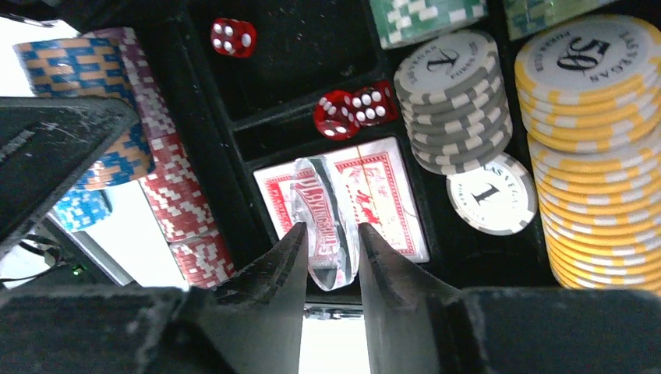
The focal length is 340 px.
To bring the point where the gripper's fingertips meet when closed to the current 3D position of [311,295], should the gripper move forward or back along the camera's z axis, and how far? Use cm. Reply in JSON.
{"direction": "forward", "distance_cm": 4.4}

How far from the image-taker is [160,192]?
0.215 metres

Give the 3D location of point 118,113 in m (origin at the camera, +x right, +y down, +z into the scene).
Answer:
(-0.098, -0.034, 0.152)

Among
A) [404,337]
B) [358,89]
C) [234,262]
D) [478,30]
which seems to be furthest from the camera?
[234,262]

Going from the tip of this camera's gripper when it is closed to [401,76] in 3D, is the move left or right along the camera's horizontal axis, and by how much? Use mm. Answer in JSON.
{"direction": "right", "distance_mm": 29}

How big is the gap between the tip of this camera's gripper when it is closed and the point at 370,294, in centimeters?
4.6

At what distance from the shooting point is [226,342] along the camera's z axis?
1.93 inches

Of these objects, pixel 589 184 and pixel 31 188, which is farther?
pixel 31 188

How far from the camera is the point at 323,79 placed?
0.178m

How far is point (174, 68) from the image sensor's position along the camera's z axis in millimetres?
214

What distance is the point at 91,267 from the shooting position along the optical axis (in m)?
0.405

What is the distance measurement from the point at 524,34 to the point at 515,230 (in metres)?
0.077

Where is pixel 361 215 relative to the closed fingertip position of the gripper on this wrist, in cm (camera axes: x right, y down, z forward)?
(1.5, -0.3, 2.3)

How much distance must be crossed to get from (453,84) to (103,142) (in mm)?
149

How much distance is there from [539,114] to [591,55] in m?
0.023

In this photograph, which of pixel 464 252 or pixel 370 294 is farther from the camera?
pixel 464 252

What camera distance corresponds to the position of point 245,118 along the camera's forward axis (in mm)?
192

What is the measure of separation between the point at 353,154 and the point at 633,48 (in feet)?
0.349

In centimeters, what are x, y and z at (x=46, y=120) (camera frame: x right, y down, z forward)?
(-11.8, -2.7, 13.6)

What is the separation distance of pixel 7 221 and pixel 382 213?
0.506 ft

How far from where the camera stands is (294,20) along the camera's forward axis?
0.174 meters

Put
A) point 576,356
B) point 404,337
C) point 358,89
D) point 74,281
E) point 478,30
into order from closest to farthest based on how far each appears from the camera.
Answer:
point 576,356
point 404,337
point 478,30
point 358,89
point 74,281

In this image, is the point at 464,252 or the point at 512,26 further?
the point at 464,252

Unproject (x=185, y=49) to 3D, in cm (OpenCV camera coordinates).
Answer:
(-9.4, -8.8, 21.2)

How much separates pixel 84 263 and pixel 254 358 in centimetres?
45.5

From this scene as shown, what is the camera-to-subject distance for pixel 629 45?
0.104 metres

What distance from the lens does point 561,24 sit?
119 mm
